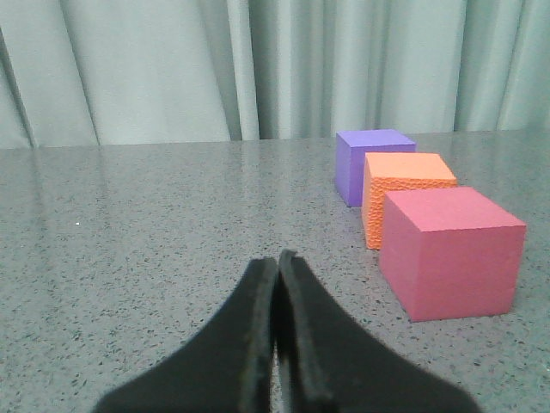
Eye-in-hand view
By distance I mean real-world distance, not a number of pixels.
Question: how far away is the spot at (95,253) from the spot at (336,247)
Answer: 189 mm.

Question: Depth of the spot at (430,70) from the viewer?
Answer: 623 mm.

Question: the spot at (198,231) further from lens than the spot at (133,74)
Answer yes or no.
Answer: No.

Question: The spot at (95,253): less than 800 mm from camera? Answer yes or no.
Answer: Yes.

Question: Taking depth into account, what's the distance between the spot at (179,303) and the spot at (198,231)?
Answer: 102 mm.

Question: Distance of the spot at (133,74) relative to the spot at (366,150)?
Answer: 387 mm.

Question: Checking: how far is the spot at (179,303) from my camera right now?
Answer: 271 mm.

